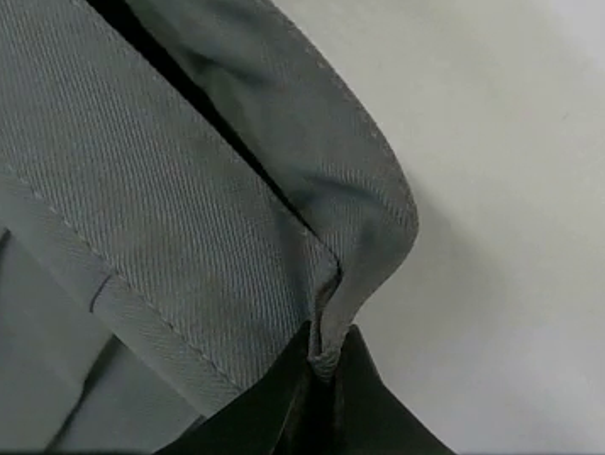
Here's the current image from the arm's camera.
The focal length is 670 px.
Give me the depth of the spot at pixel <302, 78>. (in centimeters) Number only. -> 15.8
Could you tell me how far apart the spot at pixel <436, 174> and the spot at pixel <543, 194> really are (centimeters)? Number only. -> 4.7
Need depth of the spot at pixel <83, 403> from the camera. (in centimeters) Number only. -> 27.2
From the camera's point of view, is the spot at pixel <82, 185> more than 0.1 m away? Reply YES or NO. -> YES
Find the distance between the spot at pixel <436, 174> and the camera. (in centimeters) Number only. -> 27.9
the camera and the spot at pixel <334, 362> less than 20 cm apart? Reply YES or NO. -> YES
